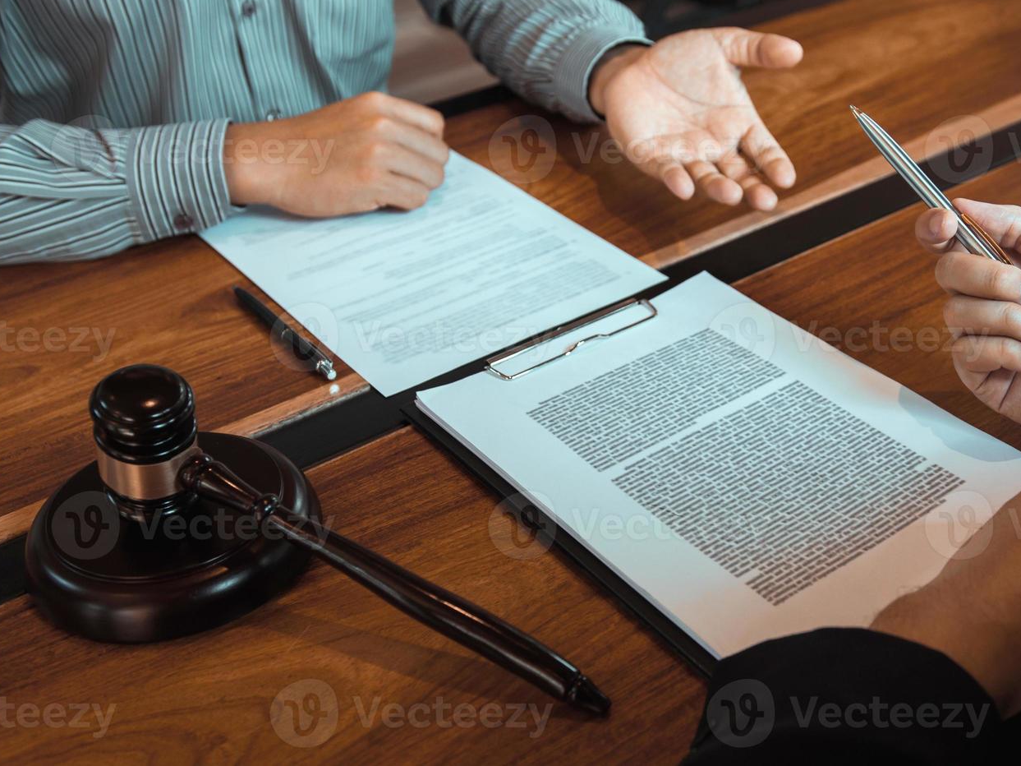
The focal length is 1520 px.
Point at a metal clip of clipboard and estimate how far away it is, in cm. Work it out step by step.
Pixel: (568, 329)
Endpoints: (488, 371), (653, 305)
Span in pixels = sqrt((653 - 488)**2 + (371 - 305)**2) = 178 px
True span ~ 8.4 cm
Distance = focal length * true span / span in pixels = 1520 * 8.4 / 178 = 71.7 cm
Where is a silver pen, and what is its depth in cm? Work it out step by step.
Pixel: (930, 191)
Endpoints: (851, 108), (1007, 264)
Span in pixels = sqrt((1007 - 851)**2 + (264 - 108)**2) = 221 px
True span ~ 10.1 cm
Distance = focal length * true span / span in pixels = 1520 * 10.1 / 221 = 69.5 cm
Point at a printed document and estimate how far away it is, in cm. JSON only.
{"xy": [736, 466], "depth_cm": 64.4}
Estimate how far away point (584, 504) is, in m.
0.627
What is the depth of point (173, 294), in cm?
77.9
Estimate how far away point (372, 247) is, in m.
0.826
